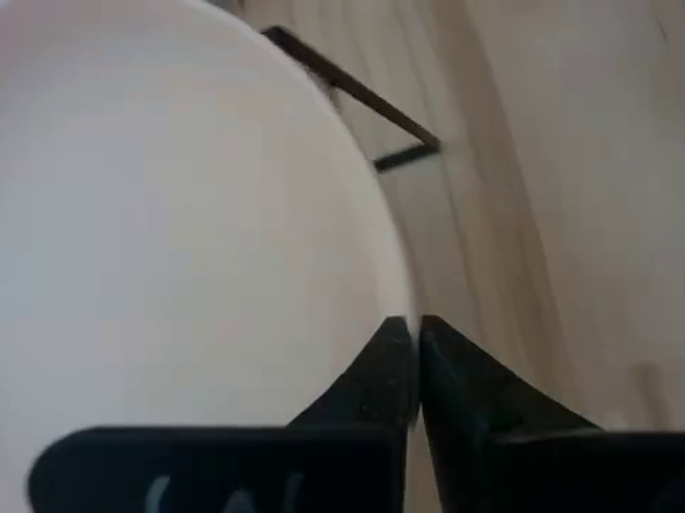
Tell me the distance from the viewpoint to the spot at pixel 495,220. A rough figure will do.
299 millimetres

camera to the spot at pixel 537,221 distance pls
A rough figure will do.
284 millimetres

What distance separates the spot at pixel 558,153 from the camera? A rough figure will do.
280 millimetres

How much deeper does the spot at pixel 473,242 sit in the image than the spot at pixel 655,175? A rough figure will do.
57 millimetres

Distance of the spot at pixel 473,242 relative to the spot at pixel 236,161? A rough figure will do.
202 millimetres

dist the spot at pixel 495,220 to the spot at pixel 655,175? A rough figure will do.
95 millimetres

At what distance from the camera does the spot at pixel 236,161 appear? A rough figure will do.
146 millimetres

what is distance of the spot at pixel 177,262 to the camera
A rough figure will do.
160 millimetres

